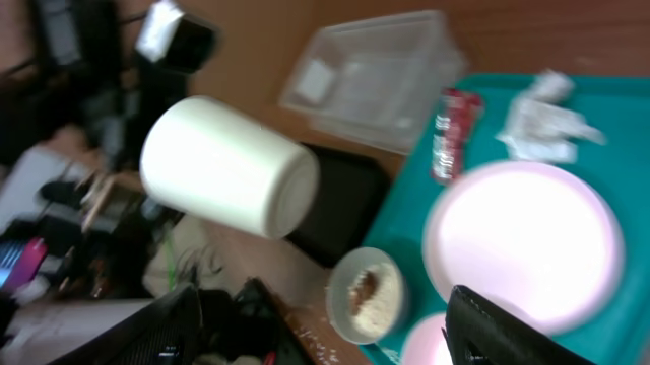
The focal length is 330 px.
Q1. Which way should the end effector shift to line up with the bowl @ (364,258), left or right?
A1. Right

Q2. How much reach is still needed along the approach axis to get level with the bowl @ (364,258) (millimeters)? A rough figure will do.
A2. 304 millimeters

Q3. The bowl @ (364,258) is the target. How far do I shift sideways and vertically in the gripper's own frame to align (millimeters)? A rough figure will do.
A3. Right by 57 millimeters, down by 218 millimeters

